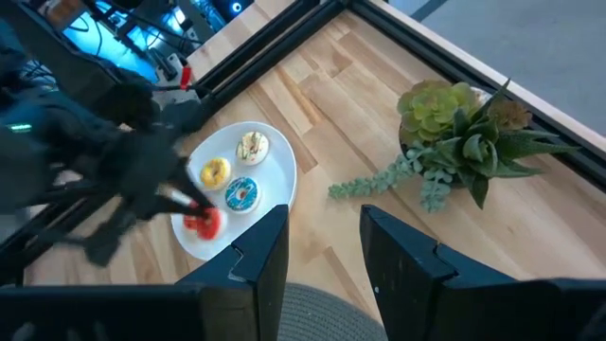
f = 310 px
Input: Suppose a sound pulse were emitted from the camera. Which would it hit later, the white-iced sprinkled donut at x=253, y=145 or the plant at x=430, y=103?
Output: the white-iced sprinkled donut
Input: Subtracting the camera distance of the plant at x=430, y=103 from that of the white-iced sprinkled donut at x=253, y=145, is the result negative or positive?
Output: positive
Input: Would 'it's to the left of the plant at x=430, y=103' be a correct hint for locating the white-iced sprinkled donut at x=253, y=145 in this photo?
Output: yes
